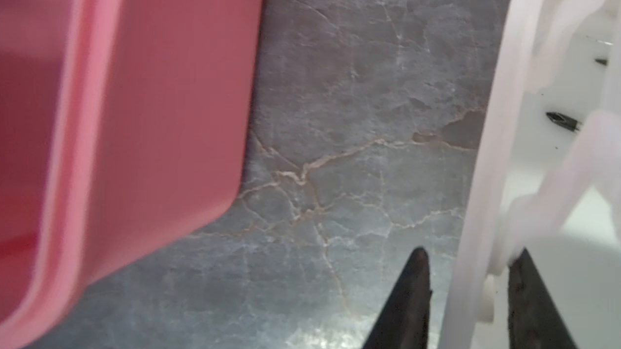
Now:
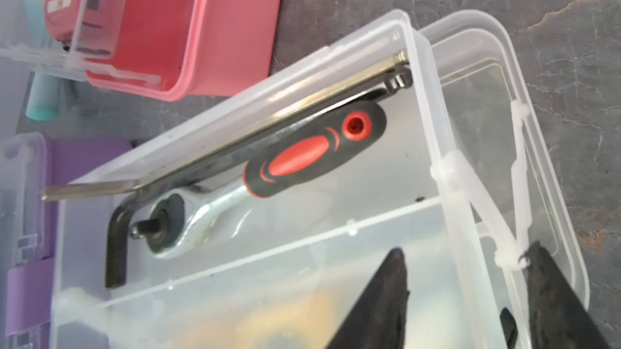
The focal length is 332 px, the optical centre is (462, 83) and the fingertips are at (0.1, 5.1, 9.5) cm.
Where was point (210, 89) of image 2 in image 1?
[127, 257]
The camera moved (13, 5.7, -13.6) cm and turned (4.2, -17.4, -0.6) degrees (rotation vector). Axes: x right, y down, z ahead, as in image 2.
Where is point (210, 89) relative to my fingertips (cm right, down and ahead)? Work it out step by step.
Match in image 1: (127, 257)
Lens distortion: small
Without the rotation = (127, 257) rotated by (-4.2, 17.4, 0.6) degrees = (278, 246)
Disparity in y = 246 - 89 = 157 px
Pixels from centre = 246 - 83 = 163 px
Depth = (focal length * move down - pixels from centre * move ahead) / disparity = (332 * 5.7 - 163 * (-13.6)) / 157 = (1892.4 - (-2216.8)) / 157 = 4109.2 / 157 = 26.2 cm
Right of the camera = (x - centre x) * depth / focal length = (210 - 462) * 26.2 / 332 = -19.9 cm
Down from the camera = (y - centre y) * depth / focal length = (89 - 83) * 26.2 / 332 = 0.5 cm
Offset = (right, down, depth) - fingertips = (-19.9, 0.5, 26.2) - (0.1, 5.1, 9.5) = (-20.0, -4.6, 16.7) cm
Is that point where the fingertips would close? no
